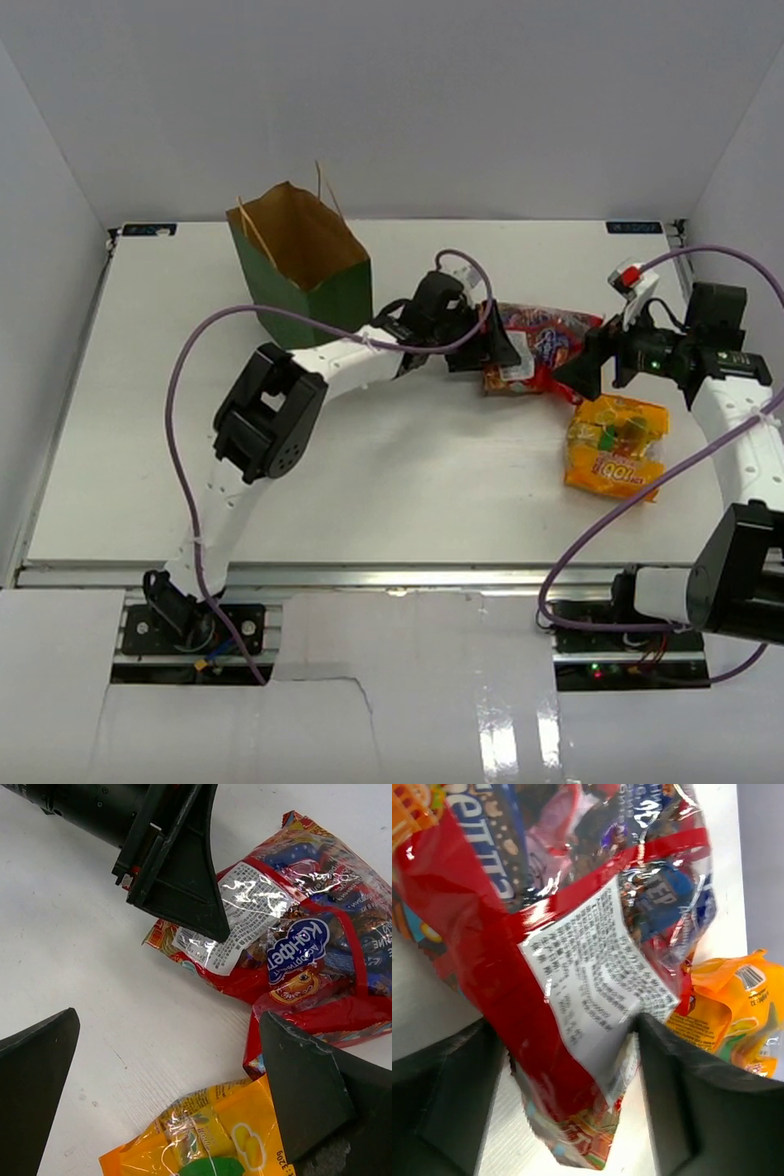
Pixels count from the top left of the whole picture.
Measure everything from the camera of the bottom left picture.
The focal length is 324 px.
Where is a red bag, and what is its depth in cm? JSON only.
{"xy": [314, 946], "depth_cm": 23.8}
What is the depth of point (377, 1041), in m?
0.29
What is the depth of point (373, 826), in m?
0.34
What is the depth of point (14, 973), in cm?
38.2
